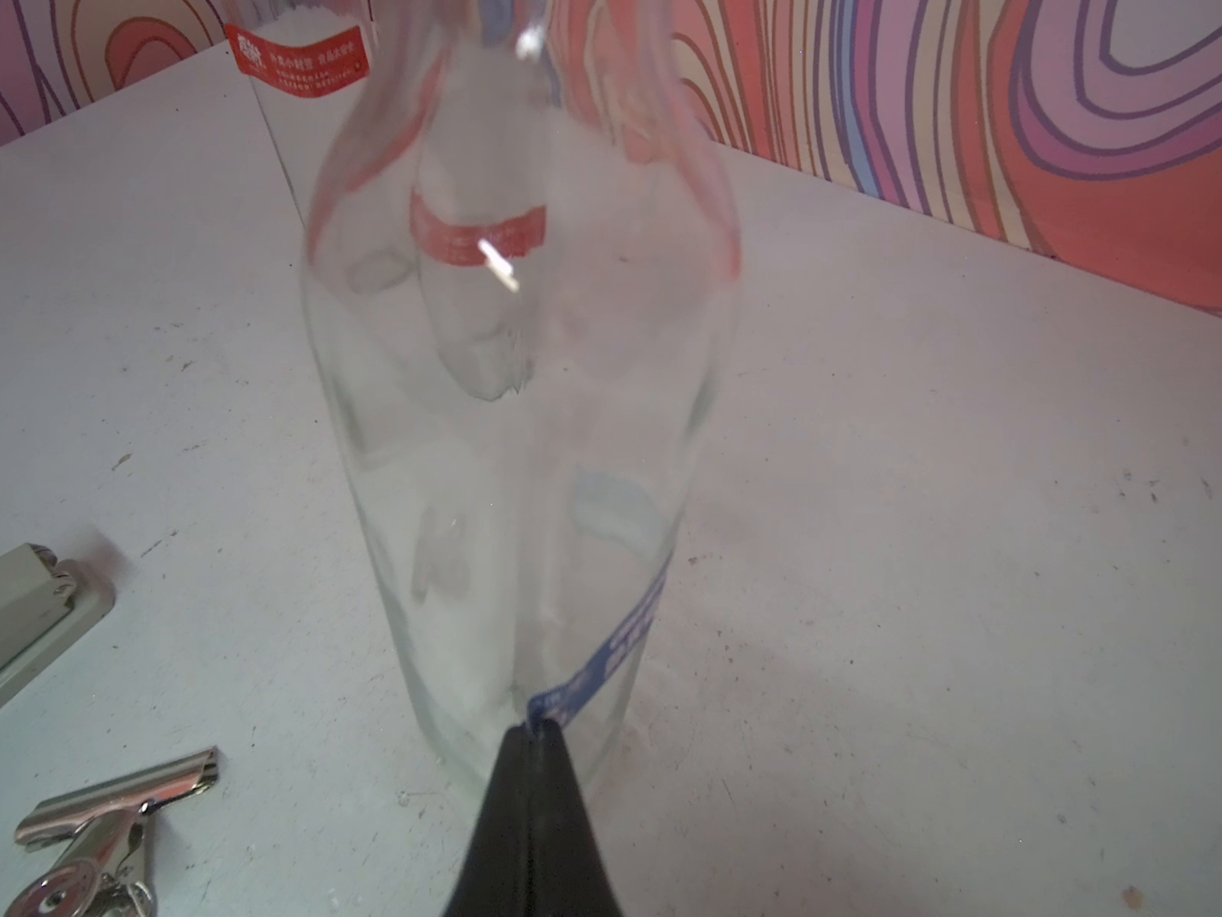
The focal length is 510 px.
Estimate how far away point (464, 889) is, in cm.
6.0
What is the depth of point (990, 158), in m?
0.398
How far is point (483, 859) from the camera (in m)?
0.064
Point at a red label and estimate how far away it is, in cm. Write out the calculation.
Position in the image: (311, 71)
Endpoints: (236, 61), (368, 62)
Span in the image = sqrt((368 - 236)**2 + (62 - 61)**2) = 132 px
Real span ~ 6.5 cm
Depth = focal length * real span / span in the image = 510 * 6.5 / 132 = 25.1 cm
